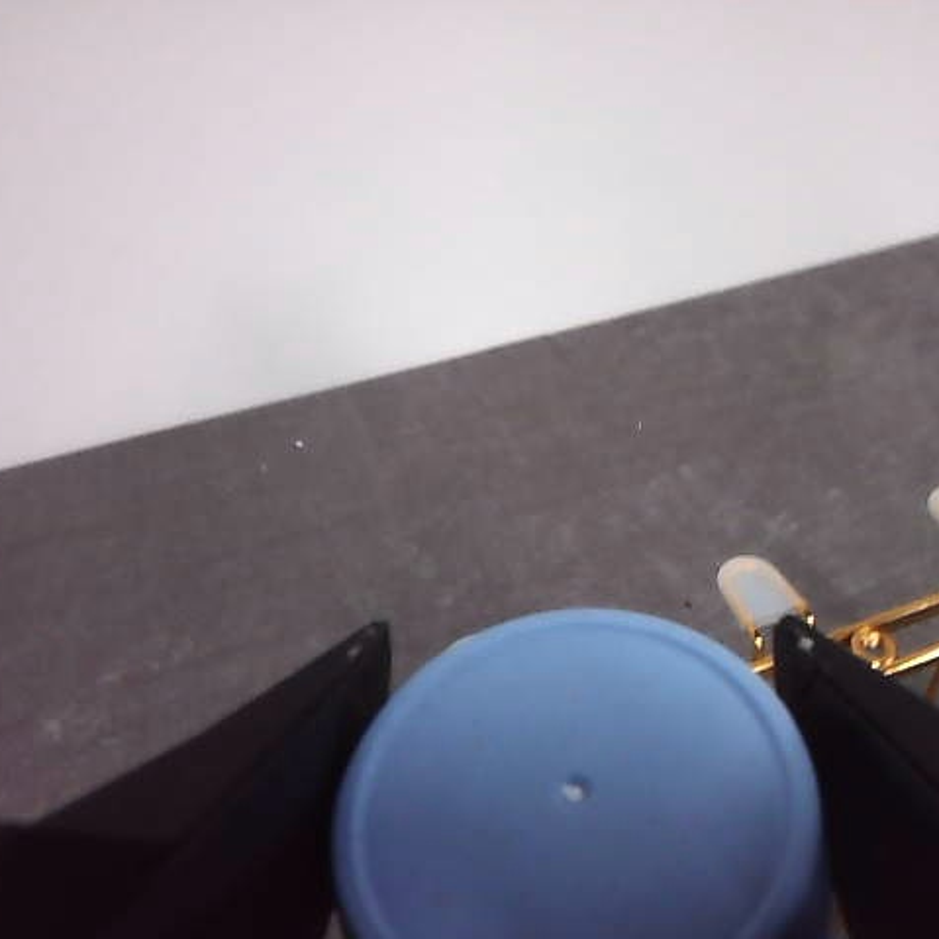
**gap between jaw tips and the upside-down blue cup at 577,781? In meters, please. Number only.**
0.036

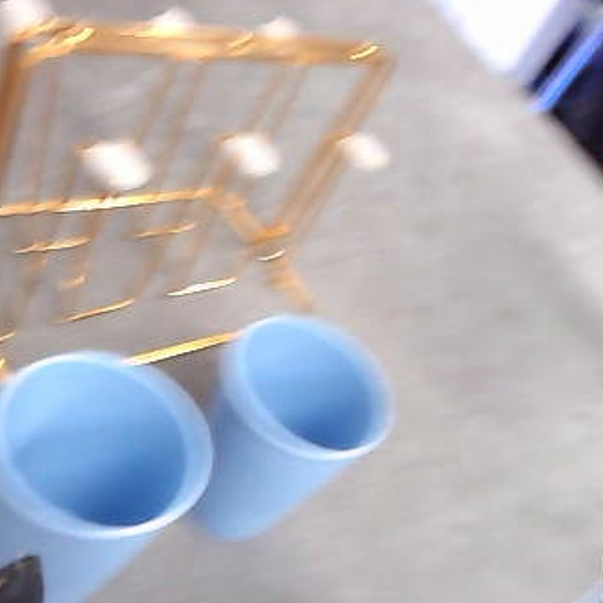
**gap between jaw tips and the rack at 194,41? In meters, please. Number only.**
0.339

